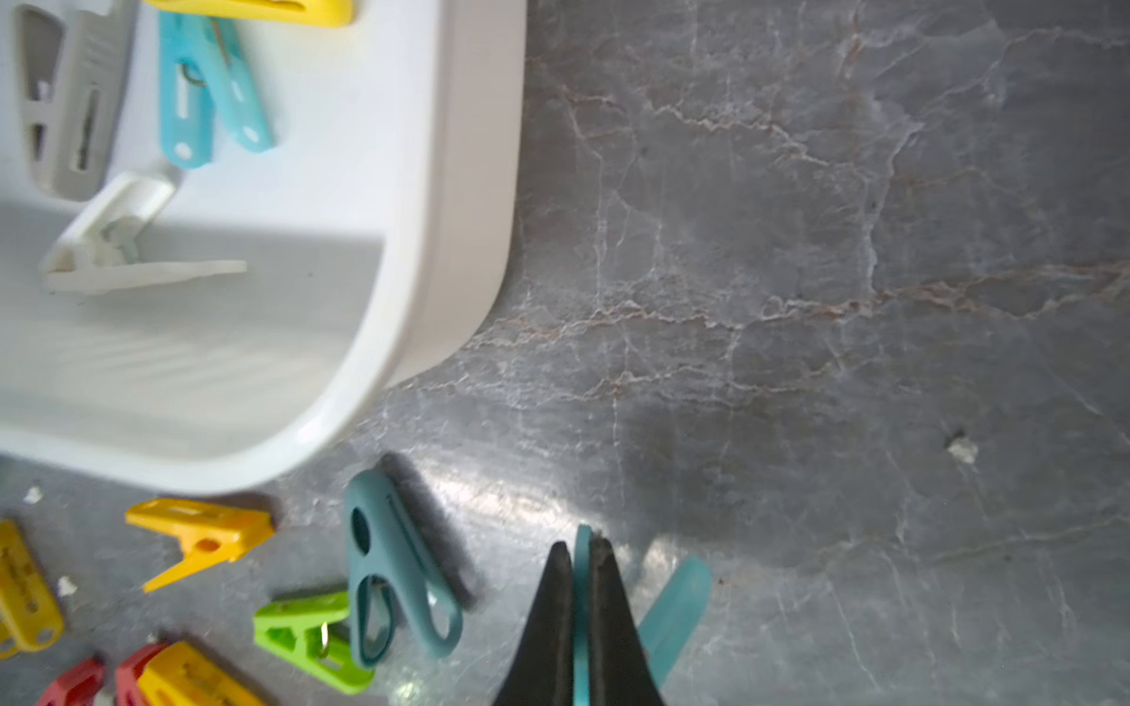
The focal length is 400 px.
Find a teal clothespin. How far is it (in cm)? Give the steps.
Pixel: (206, 77)
Endpoints: (160, 93), (249, 71)
Size in the image = √((249 − 160)² + (93 − 71)²) = 92 px
Actual size ≈ 2.9 cm
Depth = focal length × actual size ÷ size in the image = 400 × 2.9 ÷ 92 = 12.6 cm
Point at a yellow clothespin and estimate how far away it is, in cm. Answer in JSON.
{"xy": [218, 533], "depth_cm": 13.7}
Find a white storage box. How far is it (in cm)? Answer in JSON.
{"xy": [190, 386], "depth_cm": 10.3}
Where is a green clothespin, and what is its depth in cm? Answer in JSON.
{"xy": [292, 623], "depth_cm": 13.7}
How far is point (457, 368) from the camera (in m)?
0.13
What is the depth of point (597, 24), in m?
0.11
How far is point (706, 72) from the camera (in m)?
0.10
